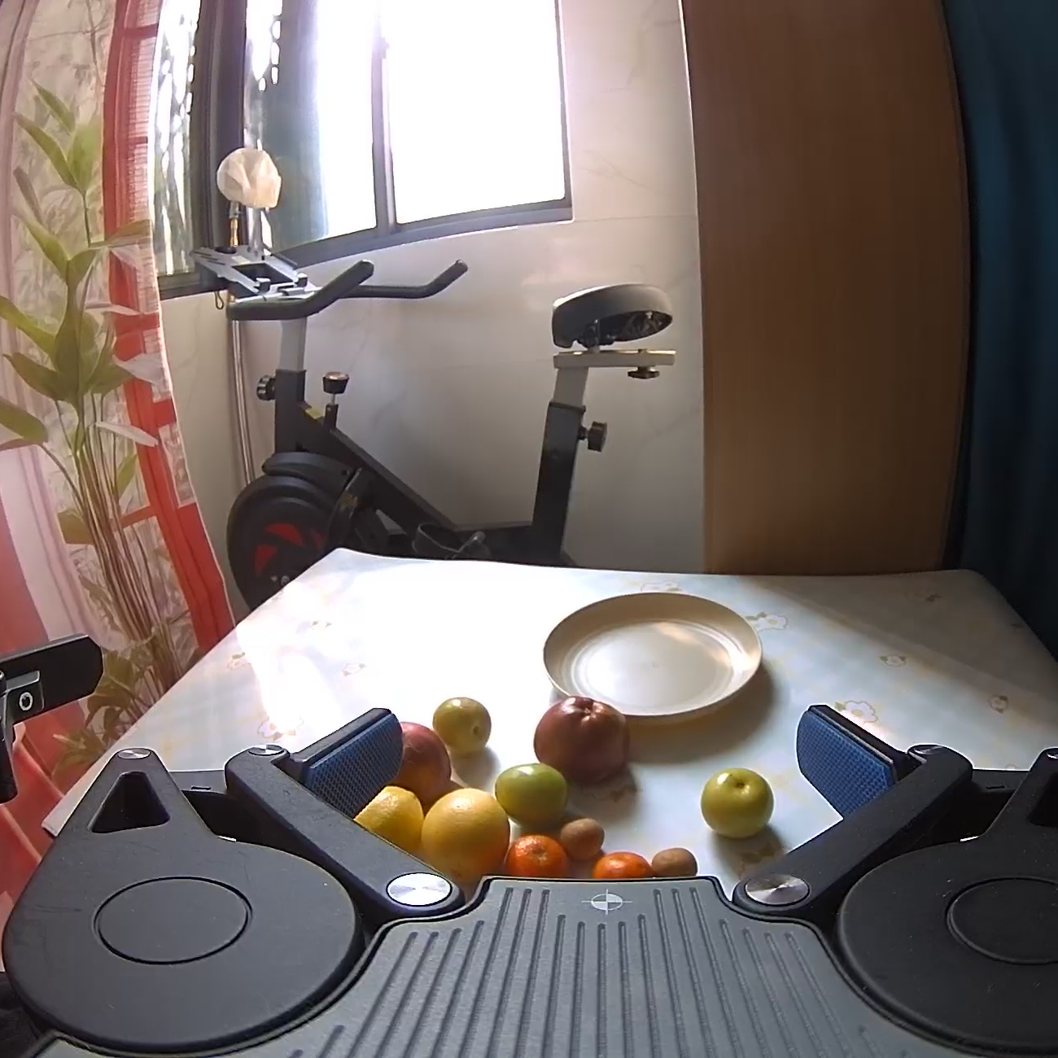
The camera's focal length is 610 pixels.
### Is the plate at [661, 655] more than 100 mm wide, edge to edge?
Yes

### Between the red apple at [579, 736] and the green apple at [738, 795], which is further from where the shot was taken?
The red apple

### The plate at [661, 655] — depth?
560 mm

